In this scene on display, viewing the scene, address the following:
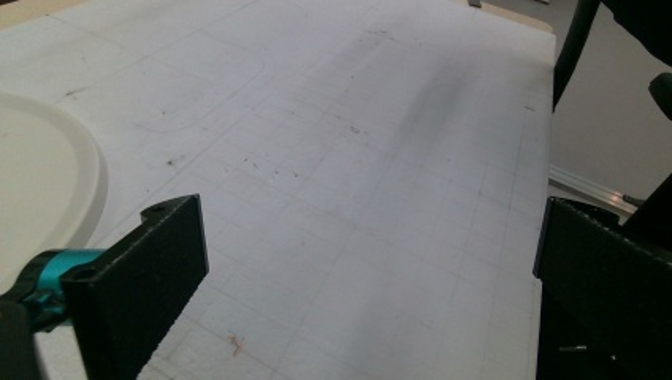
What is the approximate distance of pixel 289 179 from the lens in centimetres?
24.8

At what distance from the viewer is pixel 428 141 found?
0.298m

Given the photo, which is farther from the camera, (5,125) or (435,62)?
(435,62)

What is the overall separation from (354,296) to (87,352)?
0.150 m

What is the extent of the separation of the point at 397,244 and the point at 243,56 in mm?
252

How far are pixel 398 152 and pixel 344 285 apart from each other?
128 millimetres

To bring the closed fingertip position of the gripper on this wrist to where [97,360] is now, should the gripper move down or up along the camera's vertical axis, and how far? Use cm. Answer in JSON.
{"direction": "down", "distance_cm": 2.3}

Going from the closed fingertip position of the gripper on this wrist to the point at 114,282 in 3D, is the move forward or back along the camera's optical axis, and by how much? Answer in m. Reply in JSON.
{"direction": "back", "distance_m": 0.052}

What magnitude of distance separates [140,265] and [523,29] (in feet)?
1.944

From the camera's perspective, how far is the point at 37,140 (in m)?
0.228

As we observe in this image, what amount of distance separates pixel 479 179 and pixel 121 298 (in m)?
0.263

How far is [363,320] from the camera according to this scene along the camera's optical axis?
0.188m

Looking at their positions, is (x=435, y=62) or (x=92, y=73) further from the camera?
(x=435, y=62)

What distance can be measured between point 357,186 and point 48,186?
0.642ft

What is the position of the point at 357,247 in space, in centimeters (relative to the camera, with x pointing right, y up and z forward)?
(1.3, -3.7, 21.8)

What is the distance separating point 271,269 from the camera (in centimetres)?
20.0

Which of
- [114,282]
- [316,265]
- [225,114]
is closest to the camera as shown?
[114,282]

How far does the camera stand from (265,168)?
0.825ft

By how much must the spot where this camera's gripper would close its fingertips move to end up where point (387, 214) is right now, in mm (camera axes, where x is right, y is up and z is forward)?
(26, -9, 125)

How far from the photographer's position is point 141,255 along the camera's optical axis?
70 mm

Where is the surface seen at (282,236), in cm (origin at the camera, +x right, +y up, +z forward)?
(-3.3, -2.9, 21.6)

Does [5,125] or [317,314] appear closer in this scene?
[317,314]

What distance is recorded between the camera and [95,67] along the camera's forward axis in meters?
0.304

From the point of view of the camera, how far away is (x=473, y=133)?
1.028 feet

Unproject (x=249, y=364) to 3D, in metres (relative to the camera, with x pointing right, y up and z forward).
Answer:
(-0.042, -0.085, 0.167)

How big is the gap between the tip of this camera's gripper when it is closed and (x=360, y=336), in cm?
9.9

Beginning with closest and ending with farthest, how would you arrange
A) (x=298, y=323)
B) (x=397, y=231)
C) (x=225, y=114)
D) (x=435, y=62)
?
1. (x=298, y=323)
2. (x=397, y=231)
3. (x=225, y=114)
4. (x=435, y=62)
